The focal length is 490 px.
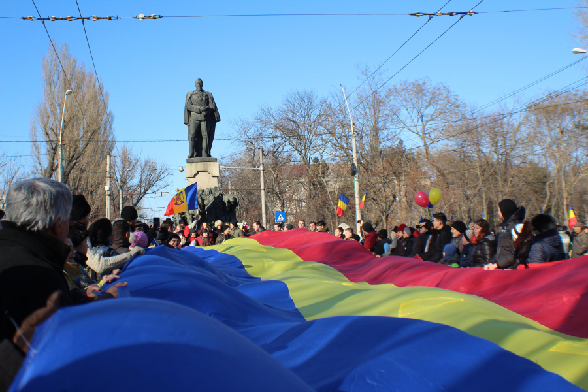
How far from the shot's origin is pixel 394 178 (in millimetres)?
31188

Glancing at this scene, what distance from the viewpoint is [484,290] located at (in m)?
5.26

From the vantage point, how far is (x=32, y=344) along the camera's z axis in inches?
51.6

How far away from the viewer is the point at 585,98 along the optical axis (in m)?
27.2

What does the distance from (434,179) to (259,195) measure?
66.3 ft

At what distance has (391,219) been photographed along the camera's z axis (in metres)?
36.4

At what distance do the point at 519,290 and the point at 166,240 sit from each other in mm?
7185

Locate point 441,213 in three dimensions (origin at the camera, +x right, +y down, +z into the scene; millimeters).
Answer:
(2511, 305, 8281)

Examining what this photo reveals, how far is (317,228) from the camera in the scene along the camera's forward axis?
13.7m

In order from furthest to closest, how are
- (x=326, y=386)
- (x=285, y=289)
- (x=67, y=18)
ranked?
1. (x=67, y=18)
2. (x=285, y=289)
3. (x=326, y=386)

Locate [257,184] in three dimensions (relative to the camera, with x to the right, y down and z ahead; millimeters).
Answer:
(-3490, -1100, 46969)

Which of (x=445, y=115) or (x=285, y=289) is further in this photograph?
(x=445, y=115)

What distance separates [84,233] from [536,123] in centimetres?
3189

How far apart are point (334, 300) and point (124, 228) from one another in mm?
2555

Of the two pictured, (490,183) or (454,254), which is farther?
(490,183)

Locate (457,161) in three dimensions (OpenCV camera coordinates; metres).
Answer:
(11.11, -2.34, 33.25)

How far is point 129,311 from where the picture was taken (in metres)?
1.43

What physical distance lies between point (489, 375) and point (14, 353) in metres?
2.02

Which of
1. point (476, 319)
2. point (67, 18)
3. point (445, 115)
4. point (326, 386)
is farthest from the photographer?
point (445, 115)

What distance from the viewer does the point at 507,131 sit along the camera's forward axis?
3167cm

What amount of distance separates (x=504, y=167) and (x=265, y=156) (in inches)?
773

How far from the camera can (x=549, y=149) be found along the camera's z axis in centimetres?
3077

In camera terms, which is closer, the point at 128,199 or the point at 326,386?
the point at 326,386
